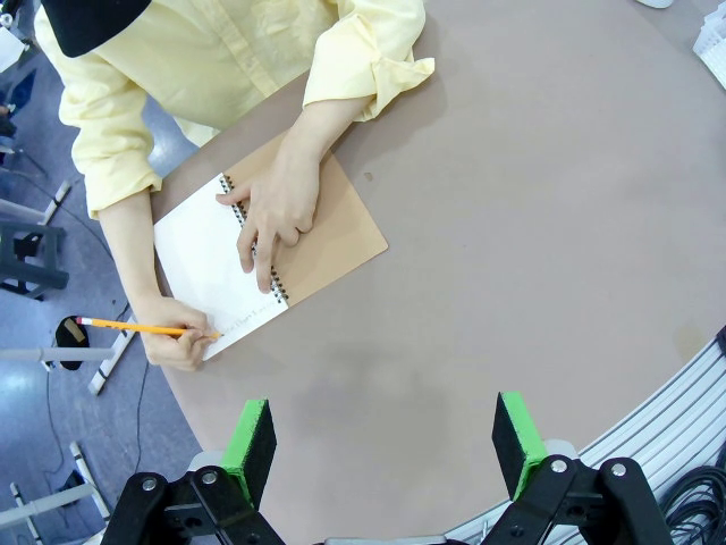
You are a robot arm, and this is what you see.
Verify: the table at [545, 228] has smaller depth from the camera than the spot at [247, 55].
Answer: Yep
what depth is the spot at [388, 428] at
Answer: Close to 44.9 centimetres.
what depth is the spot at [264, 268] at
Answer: 46.9 centimetres.
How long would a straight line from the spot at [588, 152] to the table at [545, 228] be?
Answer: ~11.6 centimetres
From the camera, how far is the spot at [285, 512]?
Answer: It's 46.4 centimetres away.
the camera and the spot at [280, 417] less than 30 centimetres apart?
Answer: Nope
